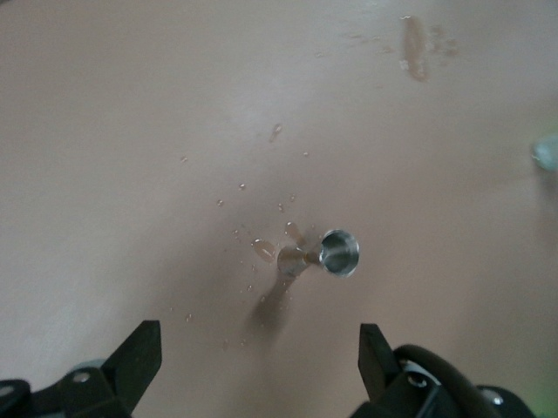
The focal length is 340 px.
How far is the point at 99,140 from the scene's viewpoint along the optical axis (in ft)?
1.26

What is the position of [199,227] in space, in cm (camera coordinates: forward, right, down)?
(40.9, -10.0, 1.8)

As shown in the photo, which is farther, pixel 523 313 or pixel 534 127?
pixel 534 127

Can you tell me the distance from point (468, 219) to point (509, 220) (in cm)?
11.3

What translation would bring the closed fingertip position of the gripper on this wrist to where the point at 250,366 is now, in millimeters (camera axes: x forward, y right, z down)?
(238, -27, 121)

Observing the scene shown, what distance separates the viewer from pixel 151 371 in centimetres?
14.1

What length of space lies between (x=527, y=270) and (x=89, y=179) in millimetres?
744

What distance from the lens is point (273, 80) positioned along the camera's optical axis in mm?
493

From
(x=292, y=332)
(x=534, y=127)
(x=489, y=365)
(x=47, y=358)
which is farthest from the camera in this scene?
(x=534, y=127)

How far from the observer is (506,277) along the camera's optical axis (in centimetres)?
61.0

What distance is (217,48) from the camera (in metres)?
0.47

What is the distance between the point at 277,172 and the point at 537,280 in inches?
21.96

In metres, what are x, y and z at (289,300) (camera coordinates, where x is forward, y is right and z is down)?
(0.437, 0.011, 0.114)

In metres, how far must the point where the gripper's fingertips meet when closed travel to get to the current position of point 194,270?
0.25

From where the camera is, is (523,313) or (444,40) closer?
(523,313)

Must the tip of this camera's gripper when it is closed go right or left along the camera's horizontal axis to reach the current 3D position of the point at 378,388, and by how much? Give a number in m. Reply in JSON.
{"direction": "right", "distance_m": 0.045}

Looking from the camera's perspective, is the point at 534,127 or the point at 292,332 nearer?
the point at 292,332

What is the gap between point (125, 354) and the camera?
11.9 centimetres

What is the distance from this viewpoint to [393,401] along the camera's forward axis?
0.312ft

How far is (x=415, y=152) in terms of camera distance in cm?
58.1

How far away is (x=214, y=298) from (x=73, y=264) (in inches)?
6.05

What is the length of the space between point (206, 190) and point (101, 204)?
4.64 inches

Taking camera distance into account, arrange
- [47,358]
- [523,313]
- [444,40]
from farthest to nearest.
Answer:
1. [444,40]
2. [523,313]
3. [47,358]

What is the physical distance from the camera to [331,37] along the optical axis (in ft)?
1.82

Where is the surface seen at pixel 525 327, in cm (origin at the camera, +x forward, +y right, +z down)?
(60.3, 43.9, 20.8)

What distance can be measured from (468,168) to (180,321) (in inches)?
22.21

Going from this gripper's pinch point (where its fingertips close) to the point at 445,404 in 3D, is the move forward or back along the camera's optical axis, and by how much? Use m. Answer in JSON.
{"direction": "back", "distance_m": 0.064}
